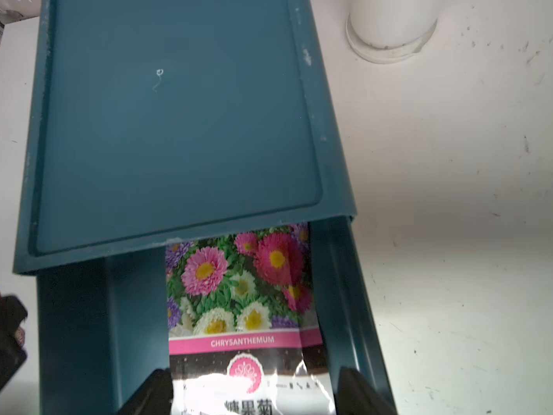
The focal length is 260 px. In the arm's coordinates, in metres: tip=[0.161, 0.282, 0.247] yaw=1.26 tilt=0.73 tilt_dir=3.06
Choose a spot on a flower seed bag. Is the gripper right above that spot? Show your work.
Flower seed bag: pixel (241, 324)
Going straight down, the gripper lands at: (276, 348)
Gap right in the image ≈ -0.023 m
Gap up in the image ≈ 0.014 m
Image right, in the arm's axes = (cos(yaw), sin(yaw)) = (cos(1.26), sin(1.26)) = (0.306, 0.952)
Image up, in the arm's axes = (-sin(yaw), cos(yaw)) = (-0.952, 0.306)
Move = gap right × image right + gap up × image up = -0.023 × (0.306, 0.952) + 0.014 × (-0.952, 0.306) = (-0.020, -0.018) m
New position = tip + move = (0.161, 0.282) + (-0.020, -0.018) = (0.141, 0.264) m
Length of the move = √((-0.020)² + (-0.018)²) = 0.027 m
Lined up (within 0.02 m)? 0.027 ≥ 0.02, so no
